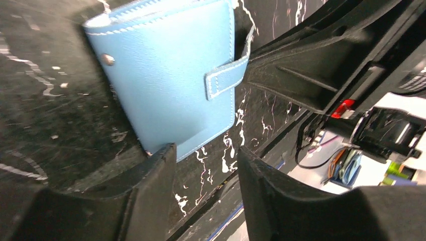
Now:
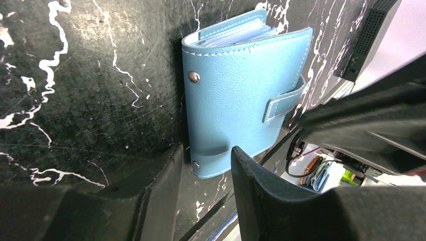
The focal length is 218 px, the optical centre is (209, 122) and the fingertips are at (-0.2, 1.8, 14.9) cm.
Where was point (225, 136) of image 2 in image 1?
[169, 120]
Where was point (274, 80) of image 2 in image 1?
[202, 53]
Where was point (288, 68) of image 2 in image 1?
[215, 38]
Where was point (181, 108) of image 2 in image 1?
[113, 95]
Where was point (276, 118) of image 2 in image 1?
[222, 94]
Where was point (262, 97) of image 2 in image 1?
[195, 72]
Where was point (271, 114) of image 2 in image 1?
[213, 90]
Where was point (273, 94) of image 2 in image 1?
[207, 68]
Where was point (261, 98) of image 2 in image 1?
[194, 74]
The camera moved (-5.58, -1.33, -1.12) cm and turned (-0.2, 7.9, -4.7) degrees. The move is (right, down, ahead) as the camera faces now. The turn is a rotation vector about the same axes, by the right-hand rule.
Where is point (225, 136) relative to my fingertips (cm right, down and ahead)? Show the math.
In image 1: (169, 120)
Lens distortion: small
Without the rotation = (169, 120) rotated by (0.2, -7.9, 4.7) degrees = (137, 115)
Disparity in x = 137 - 225 = -88 px
Pixels from centre = 137 - 209 = -72 px
Depth = (focal length * move right - pixels from centre * move ahead) / disparity = (218 * (-5.58) - (-72) * (-1.12)) / (-88) = (-1216.44 - 80.64) / (-88) = -1297.08 / (-88) = 14.7 cm
Right of the camera = (x - centre x) * depth / focal length = (225 - 209) * 14.7 / 218 = 1.1 cm
Down from the camera = (y - centre y) * depth / focal length = (136 - 122) * 14.7 / 218 = 0.9 cm
Offset = (right, down, depth) - fingertips = (1.1, 0.9, 14.7) - (-0.2, 1.8, 14.9) = (1.3, -0.9, -0.2) cm
Would the fingertips close on that exact spot? maybe
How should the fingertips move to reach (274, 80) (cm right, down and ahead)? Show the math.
In image 1: (202, 53)
Lens distortion: small
Without the rotation = (202, 53) rotated by (0.2, -7.9, 4.7) degrees = (177, 50)
Disparity in x = 177 - 274 = -97 px
Pixels from centre = 177 - 209 = -32 px
Depth = (focal length * move right - pixels from centre * move ahead) / disparity = (218 * (-5.58) - (-32) * (-1.12)) / (-97) = (-1216.44 - 35.84) / (-97) = -1252.28 / (-97) = 12.9 cm
Right of the camera = (x - centre x) * depth / focal length = (274 - 209) * 12.9 / 218 = 3.8 cm
Down from the camera = (y - centre y) * depth / focal length = (80 - 122) * 12.9 / 218 = -2.5 cm
Offset = (right, down, depth) - fingertips = (3.8, -2.5, 12.9) - (-0.2, 1.8, 14.9) = (4.0, -4.3, -2.0) cm
Would the fingertips close on that exact spot? no
